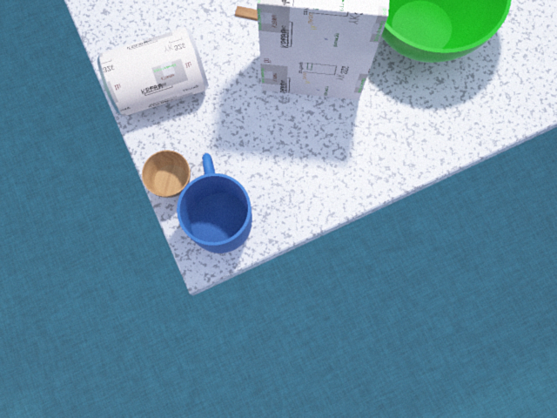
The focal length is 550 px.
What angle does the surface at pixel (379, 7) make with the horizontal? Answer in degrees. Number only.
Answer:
0
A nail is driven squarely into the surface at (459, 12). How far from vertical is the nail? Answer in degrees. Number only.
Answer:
50
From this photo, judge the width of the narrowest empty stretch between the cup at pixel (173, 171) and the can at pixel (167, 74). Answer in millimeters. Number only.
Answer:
58
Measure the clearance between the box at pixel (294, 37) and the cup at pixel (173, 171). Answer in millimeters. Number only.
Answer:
130
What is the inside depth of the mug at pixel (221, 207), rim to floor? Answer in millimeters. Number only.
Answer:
63
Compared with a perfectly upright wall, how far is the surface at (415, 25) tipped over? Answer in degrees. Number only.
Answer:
90
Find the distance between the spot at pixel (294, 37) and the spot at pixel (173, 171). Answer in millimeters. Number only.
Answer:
210
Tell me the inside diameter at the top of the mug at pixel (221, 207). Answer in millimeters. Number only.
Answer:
71
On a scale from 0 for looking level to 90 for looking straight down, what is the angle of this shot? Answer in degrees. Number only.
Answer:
77
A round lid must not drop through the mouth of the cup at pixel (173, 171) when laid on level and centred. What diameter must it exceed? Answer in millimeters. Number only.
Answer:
51
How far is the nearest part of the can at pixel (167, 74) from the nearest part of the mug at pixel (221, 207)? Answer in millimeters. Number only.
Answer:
79
